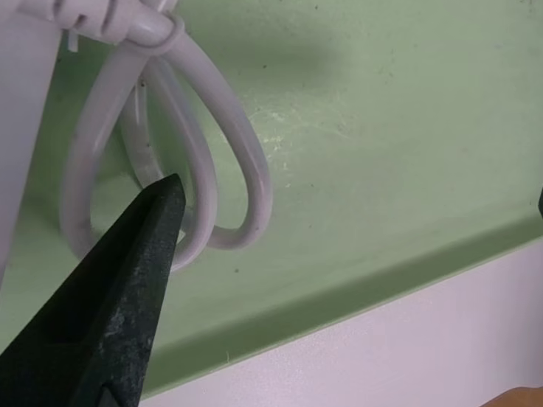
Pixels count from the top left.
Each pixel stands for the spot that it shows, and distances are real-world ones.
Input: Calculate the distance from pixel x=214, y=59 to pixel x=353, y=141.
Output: I'd say 5.9 centimeters.
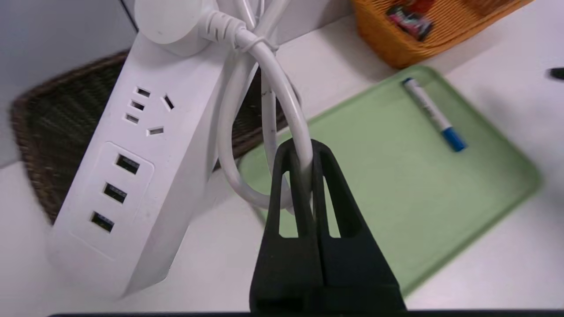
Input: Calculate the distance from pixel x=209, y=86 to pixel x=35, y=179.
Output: I'd say 27.0 centimeters.
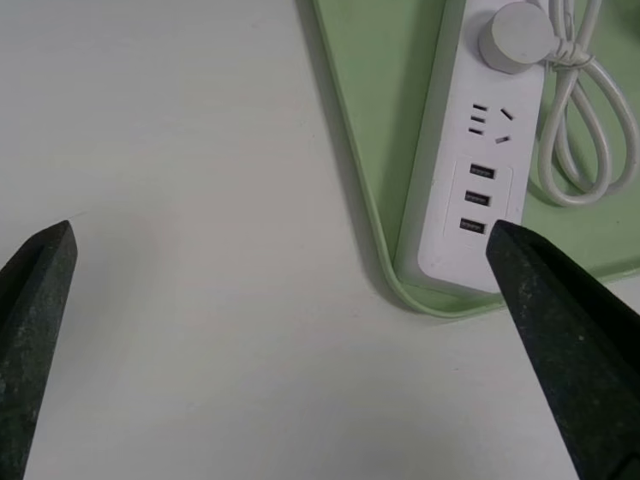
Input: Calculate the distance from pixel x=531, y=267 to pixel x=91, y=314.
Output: I'd say 21.8 centimeters.
